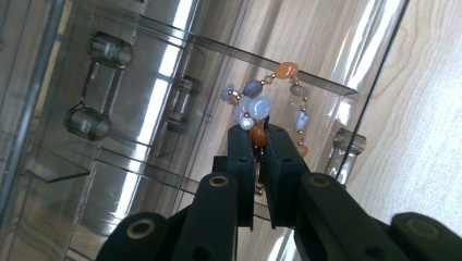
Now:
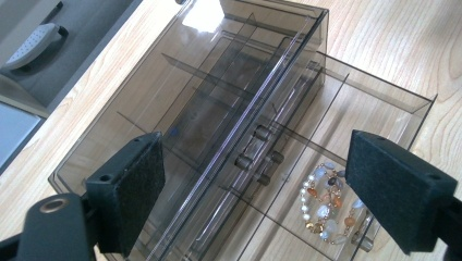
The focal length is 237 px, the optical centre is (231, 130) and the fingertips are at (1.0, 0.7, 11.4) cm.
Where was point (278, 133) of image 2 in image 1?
[187, 45]
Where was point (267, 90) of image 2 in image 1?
out of view
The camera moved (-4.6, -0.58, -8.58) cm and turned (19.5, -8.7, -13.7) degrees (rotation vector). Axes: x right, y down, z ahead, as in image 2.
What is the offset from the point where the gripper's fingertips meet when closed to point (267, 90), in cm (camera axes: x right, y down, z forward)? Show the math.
Match in image 1: out of view, so can't triangulate
Depth by eye ≈ 16.5 cm
Right of the camera = (x - centre x) · depth / focal length = (267 - 231) · 16.5 / 237 = 2.5 cm
Down from the camera = (y - centre y) · depth / focal length = (90 - 130) · 16.5 / 237 = -2.8 cm
From the fingertips = (right, down, depth) - fingertips = (2.5, -2.8, 16.5) - (1.0, 0.7, 11.4) = (1.5, -3.5, 5.1) cm
Between the fingers? no
